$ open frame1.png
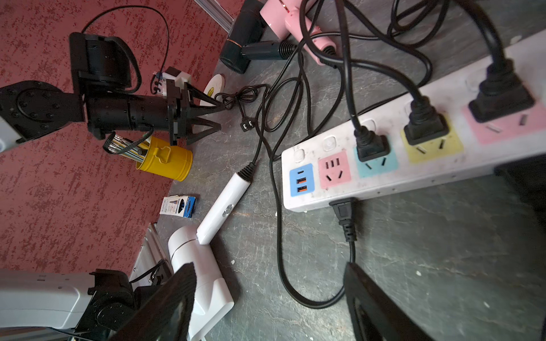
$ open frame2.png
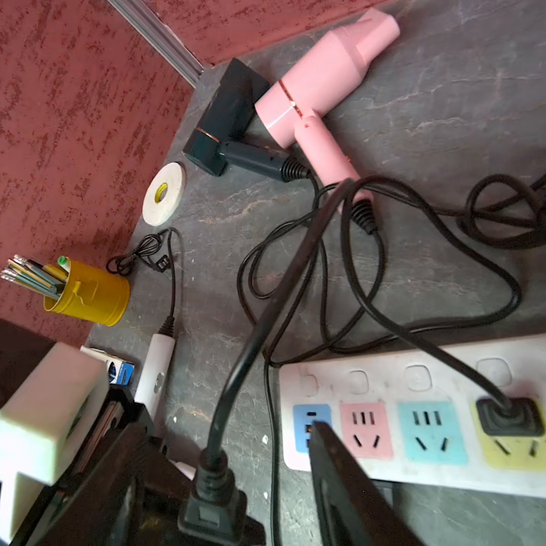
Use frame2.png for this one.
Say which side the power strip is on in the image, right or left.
right
